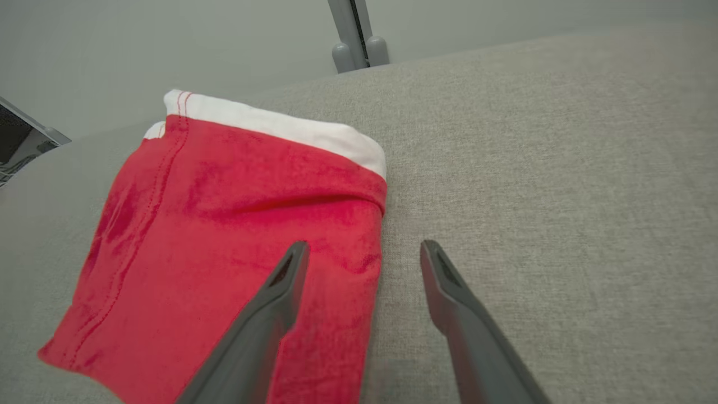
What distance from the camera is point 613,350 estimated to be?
0.104 meters

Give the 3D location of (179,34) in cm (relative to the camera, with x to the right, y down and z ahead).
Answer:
(-36.5, -34.3, 55.7)

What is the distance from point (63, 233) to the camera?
0.245 m

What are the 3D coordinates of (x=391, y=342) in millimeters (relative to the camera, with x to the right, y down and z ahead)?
(15, 64, 125)

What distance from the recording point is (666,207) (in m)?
0.129

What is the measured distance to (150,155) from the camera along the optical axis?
0.156m

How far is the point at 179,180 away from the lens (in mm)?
148

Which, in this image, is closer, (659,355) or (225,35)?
(659,355)

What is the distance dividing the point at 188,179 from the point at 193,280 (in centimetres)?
5.3

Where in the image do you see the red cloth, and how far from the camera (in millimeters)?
(224,224), 145 millimeters

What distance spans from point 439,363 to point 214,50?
695 millimetres

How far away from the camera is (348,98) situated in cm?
24.5

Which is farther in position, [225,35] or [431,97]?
[225,35]

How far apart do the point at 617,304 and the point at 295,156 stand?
0.157 m

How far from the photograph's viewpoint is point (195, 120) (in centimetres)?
15.0

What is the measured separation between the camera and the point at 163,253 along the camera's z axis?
0.141 metres

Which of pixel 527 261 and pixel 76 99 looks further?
pixel 76 99

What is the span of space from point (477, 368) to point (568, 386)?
0.249 ft
